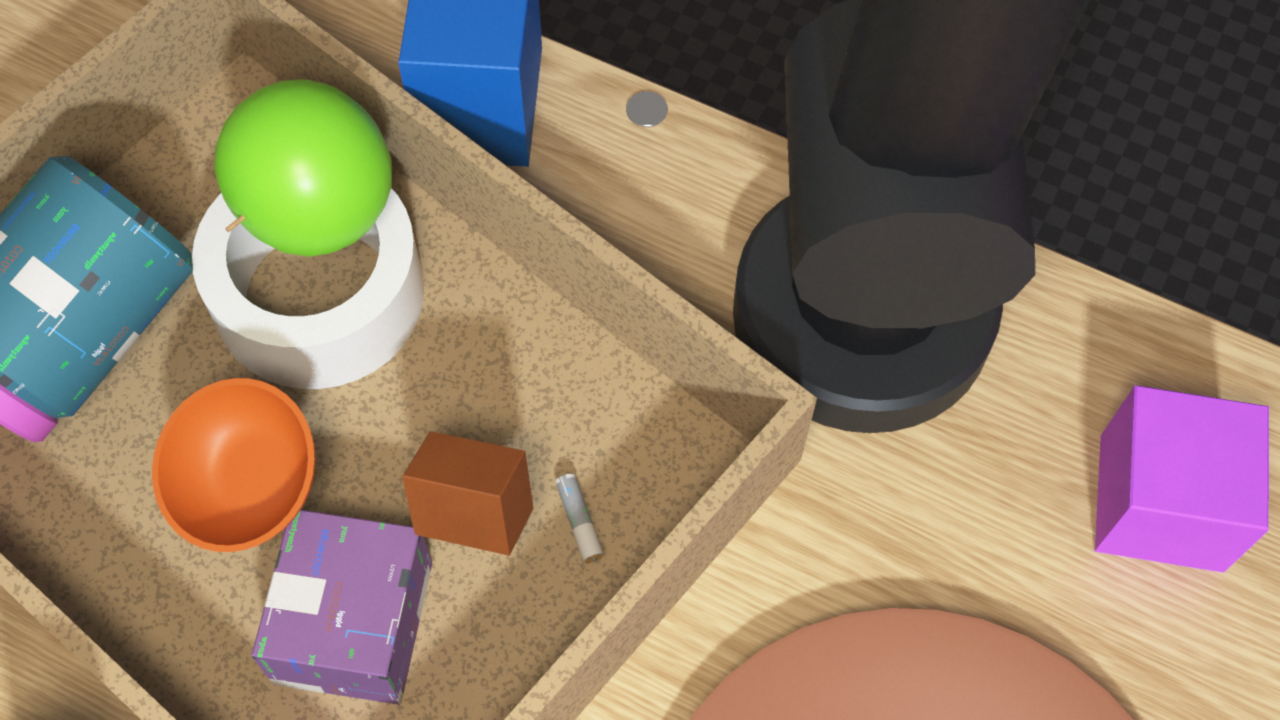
Input: Camera distance of the box at (344,607)?
Output: ~28.0 inches
Input: Is the coin at (646,109) nearer the camera than the block at (469,492), or is it the reverse?
Output: The block
Input: I'd like the distance from the camera to the point at (463,471).
Output: ~27.6 inches
Input: Would you say the point at (998,52) is behind the point at (94,256), depth-wise, from the camera's view?
Output: No
Input: How far off is the box at (344,607) from the block at (469,492)?
Output: ~3.2 inches
